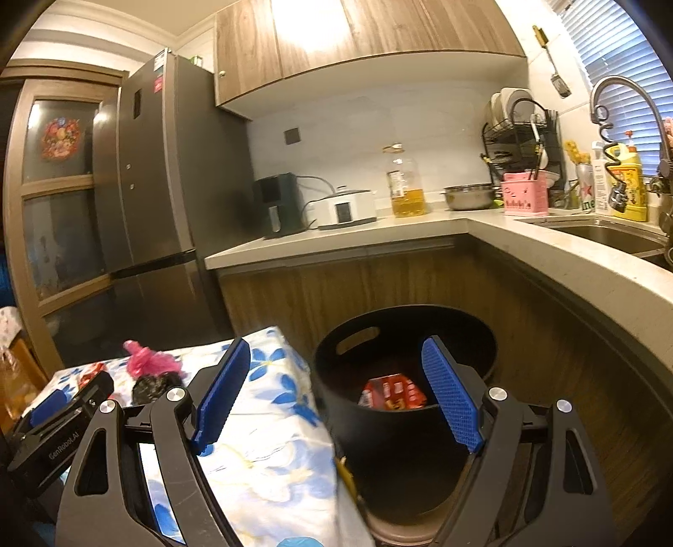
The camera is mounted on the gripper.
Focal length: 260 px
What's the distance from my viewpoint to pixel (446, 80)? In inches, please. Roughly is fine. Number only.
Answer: 41
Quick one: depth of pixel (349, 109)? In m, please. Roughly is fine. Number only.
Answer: 1.21
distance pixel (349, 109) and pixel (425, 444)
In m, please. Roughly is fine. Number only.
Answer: 1.47
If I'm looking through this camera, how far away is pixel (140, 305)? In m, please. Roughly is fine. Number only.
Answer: 1.00
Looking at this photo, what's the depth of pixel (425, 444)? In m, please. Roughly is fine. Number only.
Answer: 0.20
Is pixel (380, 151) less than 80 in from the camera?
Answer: yes
